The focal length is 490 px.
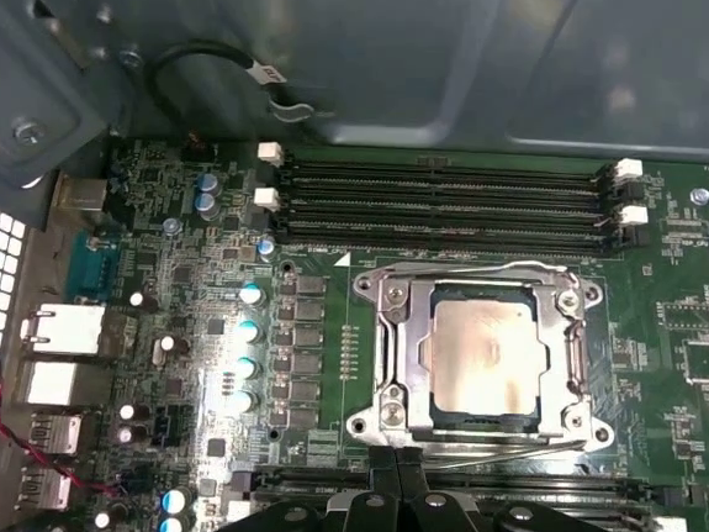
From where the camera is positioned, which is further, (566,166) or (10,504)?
(566,166)

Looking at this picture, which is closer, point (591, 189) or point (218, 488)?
point (218, 488)

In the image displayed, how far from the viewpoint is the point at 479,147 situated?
0.711 ft

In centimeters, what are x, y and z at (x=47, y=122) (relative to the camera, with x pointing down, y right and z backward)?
(-4.3, -9.2, -14.7)

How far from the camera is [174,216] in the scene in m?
0.21

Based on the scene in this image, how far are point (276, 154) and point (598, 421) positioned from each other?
163 mm

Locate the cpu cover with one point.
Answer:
[406, 351]

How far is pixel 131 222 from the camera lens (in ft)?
0.68

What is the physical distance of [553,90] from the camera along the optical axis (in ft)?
0.58

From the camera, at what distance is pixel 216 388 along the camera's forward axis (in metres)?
0.19

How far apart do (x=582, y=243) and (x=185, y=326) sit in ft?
0.54

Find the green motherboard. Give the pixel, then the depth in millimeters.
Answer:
[675, 351], 194 millimeters

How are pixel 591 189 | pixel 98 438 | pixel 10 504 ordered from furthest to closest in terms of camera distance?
pixel 591 189 > pixel 98 438 > pixel 10 504

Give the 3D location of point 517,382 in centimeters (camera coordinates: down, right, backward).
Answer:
(4.4, 6.1, -18.2)

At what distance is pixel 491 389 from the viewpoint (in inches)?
7.15

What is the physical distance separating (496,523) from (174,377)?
0.436ft

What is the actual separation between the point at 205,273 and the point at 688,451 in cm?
20.3

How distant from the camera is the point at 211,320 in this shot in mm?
195

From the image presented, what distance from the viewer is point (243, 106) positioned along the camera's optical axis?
0.20 m
